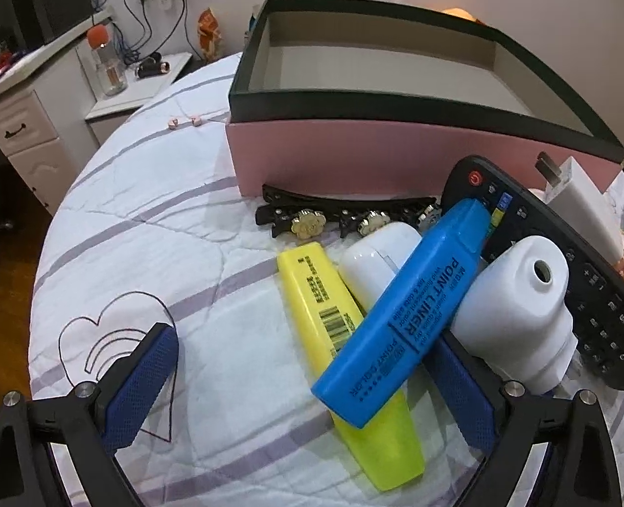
Tell me the distance between the camera and the spot at (483, 208). Reply in plain English.
Seen from the camera, the spot at (483, 208) lies at a depth of 11.7 centimeters.
Would the spot at (467, 459) be more than 20 centimeters from the camera in this shot? Yes or no?
No.
which one is more distant the spot at (473, 127) or the spot at (421, 276)
Reply in plain English.
Given the spot at (473, 127) and the spot at (421, 276), the farther one from the lens is the spot at (473, 127).
Is the spot at (401, 349) less than 4 centimeters away from where the picture was taken? Yes or no?
No.
what depth is the spot at (477, 192) at
Reply in plain English.
From the look of it, the spot at (477, 192) is 12.2 centimeters from the camera.
distance from camera to the spot at (506, 180)? Reply in plain English.
The camera depth at the spot at (506, 180) is 10.8 centimeters.
